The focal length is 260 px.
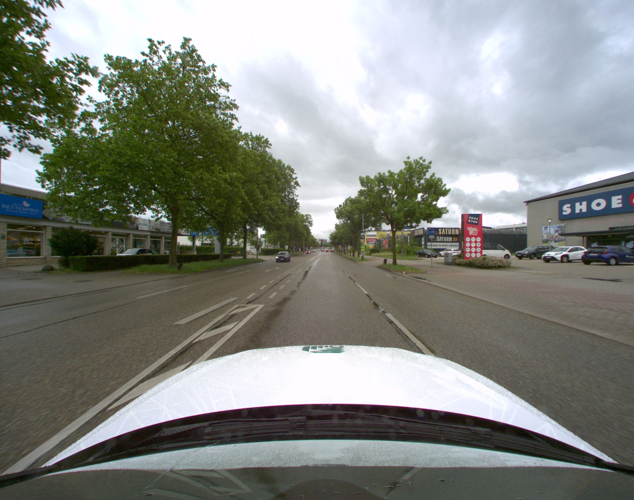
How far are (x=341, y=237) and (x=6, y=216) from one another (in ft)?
171

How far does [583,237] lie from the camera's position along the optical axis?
3920 cm

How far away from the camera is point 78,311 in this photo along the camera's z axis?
6805 millimetres

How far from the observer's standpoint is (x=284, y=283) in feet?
38.7

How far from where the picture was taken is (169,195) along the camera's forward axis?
1910 cm

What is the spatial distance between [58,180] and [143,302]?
39.7ft

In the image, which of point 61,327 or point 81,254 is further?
point 81,254

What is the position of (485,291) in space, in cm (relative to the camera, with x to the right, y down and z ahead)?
(595, 143, 893)

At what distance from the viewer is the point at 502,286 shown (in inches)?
376

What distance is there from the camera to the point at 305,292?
9.14 m

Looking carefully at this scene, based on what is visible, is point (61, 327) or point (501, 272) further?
point (501, 272)

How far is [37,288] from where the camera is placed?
35.5ft

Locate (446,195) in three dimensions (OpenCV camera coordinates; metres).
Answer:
(9.24, -3.82, 18.09)

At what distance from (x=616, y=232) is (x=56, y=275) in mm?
55149

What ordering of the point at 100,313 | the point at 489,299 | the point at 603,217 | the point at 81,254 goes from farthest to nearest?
1. the point at 603,217
2. the point at 81,254
3. the point at 489,299
4. the point at 100,313

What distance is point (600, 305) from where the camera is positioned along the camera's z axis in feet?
20.5

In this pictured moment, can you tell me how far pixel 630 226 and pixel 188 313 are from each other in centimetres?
5325

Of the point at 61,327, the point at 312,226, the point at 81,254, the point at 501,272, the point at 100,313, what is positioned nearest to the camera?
the point at 61,327

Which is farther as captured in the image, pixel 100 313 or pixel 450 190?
pixel 450 190

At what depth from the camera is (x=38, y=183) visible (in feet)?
51.1

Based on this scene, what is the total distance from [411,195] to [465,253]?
7.73 m

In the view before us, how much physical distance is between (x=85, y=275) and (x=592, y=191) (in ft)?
199

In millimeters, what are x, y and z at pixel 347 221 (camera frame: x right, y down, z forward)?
(5719, -5414, 48389)
